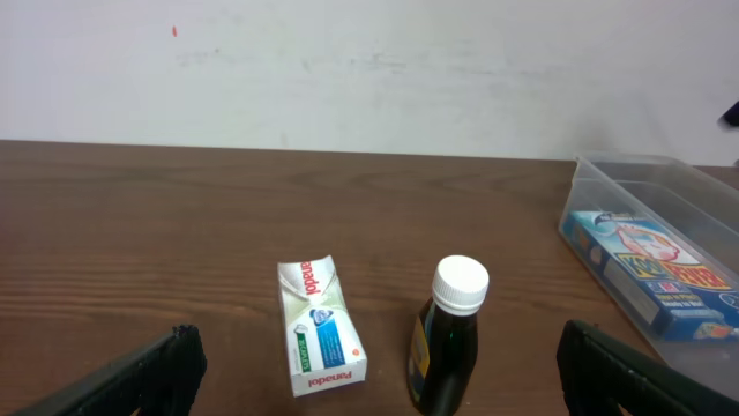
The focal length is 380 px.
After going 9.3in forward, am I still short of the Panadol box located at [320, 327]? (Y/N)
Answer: N
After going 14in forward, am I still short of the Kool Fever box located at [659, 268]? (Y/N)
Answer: N
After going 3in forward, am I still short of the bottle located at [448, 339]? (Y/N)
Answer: Y
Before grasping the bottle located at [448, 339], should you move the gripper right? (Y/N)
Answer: Y
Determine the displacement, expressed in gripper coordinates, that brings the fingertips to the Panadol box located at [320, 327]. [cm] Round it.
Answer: Left by 4cm, then down by 12cm, then forward by 13cm
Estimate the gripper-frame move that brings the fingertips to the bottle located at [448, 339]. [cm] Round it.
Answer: Right by 4cm, then down by 9cm, then forward by 9cm
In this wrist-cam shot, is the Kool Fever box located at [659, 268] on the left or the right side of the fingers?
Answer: Right
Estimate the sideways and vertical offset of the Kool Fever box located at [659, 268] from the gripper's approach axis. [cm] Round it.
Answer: Right by 24cm, then down by 11cm
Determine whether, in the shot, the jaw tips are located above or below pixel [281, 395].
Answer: Above
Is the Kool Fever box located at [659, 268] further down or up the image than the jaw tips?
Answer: Up
